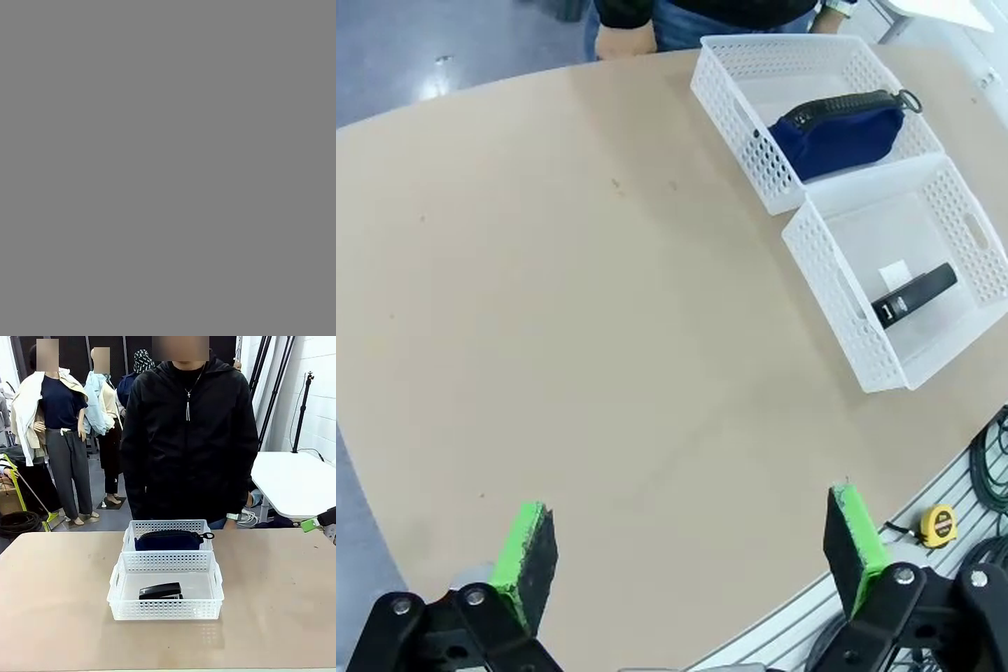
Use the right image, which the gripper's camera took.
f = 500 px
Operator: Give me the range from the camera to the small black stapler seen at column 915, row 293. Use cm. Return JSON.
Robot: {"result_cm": 51.4}
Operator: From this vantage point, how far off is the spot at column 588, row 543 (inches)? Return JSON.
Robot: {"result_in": 15.0}
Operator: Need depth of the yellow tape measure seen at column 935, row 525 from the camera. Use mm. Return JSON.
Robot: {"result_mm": 626}
